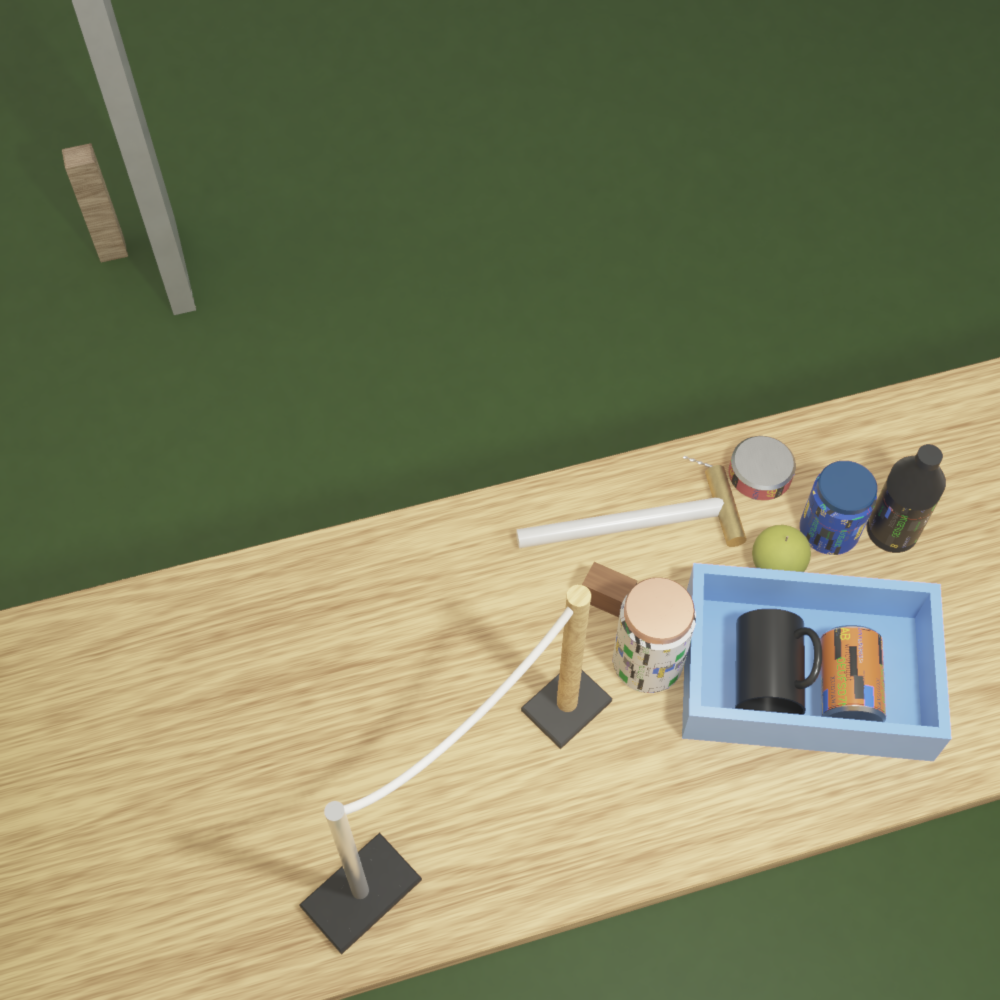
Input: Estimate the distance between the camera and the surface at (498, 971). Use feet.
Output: 7.7 feet
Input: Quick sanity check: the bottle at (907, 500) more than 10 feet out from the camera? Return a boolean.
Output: False
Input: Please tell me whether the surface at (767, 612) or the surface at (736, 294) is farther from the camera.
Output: The surface at (736, 294)
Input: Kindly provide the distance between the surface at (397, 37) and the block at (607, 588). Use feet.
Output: 7.2 feet
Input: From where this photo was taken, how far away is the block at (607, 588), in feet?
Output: 5.7 feet
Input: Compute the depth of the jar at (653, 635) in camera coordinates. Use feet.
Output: 5.2 feet
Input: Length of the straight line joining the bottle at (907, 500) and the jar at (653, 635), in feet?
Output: 1.2 feet
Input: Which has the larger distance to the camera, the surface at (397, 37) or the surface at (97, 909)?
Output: The surface at (397, 37)
